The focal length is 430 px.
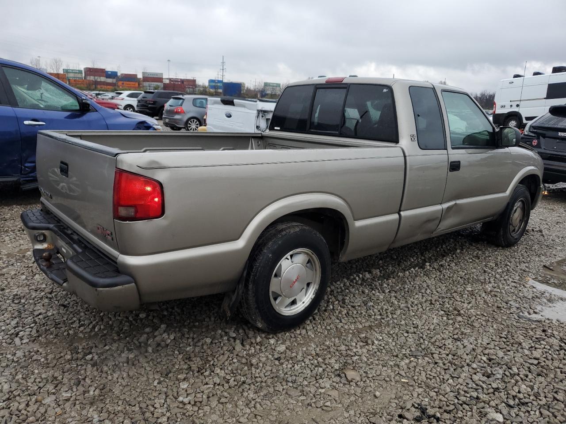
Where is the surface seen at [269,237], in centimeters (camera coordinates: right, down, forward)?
(-9, 17, 283)

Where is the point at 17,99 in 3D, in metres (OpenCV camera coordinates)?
(-3.51, -1.50, 5.71)

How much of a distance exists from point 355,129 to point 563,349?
7.70 feet

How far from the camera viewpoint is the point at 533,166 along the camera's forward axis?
17.0ft

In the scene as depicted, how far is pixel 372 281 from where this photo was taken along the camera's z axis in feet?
13.4

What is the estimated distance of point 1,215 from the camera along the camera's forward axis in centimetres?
552

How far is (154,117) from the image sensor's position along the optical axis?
922 inches

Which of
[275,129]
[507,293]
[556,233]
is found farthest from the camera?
[556,233]

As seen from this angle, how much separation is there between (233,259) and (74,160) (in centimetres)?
118

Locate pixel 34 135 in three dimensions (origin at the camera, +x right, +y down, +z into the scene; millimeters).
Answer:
(-3284, -1015, 5703)

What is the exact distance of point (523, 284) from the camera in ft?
13.8

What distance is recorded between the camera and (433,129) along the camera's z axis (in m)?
3.86

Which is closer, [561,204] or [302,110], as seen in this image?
[302,110]

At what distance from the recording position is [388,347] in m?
3.03

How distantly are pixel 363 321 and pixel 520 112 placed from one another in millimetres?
18090

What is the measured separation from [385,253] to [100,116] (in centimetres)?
452

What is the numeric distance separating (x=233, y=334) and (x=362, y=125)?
2.11m

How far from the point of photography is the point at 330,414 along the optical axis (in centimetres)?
238

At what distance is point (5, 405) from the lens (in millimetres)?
2320

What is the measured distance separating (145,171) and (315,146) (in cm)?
217

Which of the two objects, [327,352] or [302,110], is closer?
[327,352]

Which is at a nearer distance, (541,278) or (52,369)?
(52,369)

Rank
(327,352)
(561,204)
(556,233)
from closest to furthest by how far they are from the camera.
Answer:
1. (327,352)
2. (556,233)
3. (561,204)
